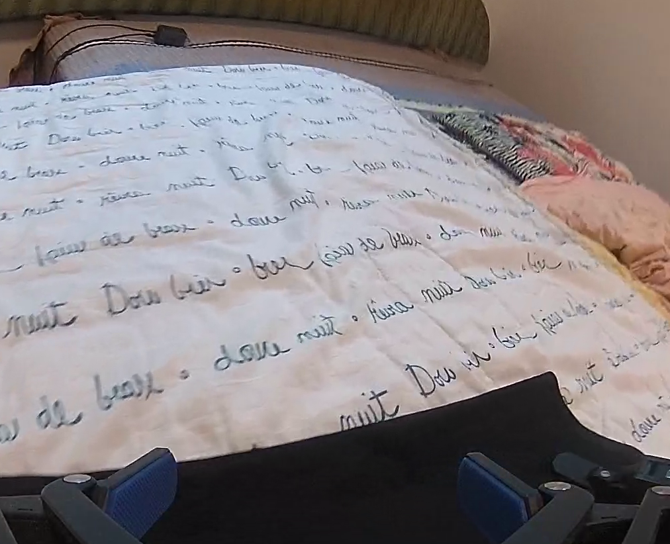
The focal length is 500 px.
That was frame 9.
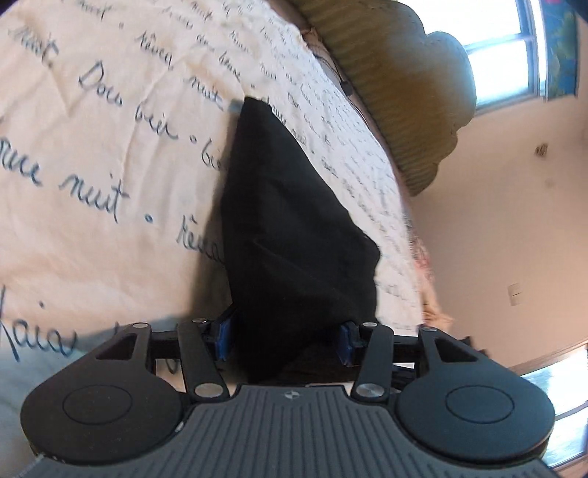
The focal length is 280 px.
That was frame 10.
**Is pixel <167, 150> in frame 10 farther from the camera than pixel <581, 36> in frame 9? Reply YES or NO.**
NO

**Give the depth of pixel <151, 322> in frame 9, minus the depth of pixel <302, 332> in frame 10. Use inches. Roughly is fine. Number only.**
6

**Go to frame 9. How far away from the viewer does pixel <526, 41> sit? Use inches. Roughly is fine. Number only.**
77

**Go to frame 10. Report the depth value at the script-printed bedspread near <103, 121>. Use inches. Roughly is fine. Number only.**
4

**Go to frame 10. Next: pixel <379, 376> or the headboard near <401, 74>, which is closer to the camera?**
pixel <379, 376>

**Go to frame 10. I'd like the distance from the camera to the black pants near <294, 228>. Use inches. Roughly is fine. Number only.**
7

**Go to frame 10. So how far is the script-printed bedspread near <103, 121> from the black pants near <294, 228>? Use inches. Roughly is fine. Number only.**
5

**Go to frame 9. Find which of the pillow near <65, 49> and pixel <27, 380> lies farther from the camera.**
pillow near <65, 49>

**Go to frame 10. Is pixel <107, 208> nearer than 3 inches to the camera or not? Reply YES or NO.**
NO

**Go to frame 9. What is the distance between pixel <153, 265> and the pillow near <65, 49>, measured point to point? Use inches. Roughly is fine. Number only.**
33

